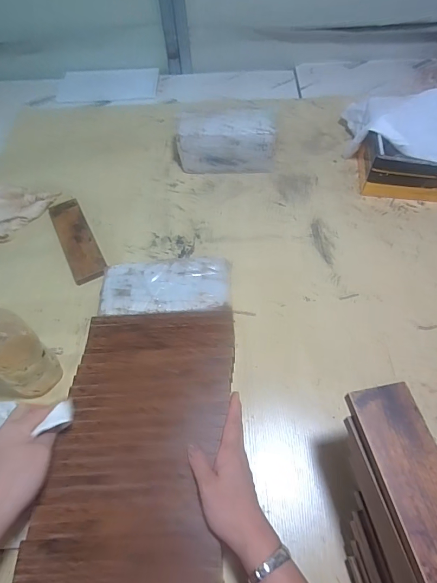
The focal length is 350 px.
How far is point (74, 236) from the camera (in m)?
0.674
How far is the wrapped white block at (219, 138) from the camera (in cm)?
76.6
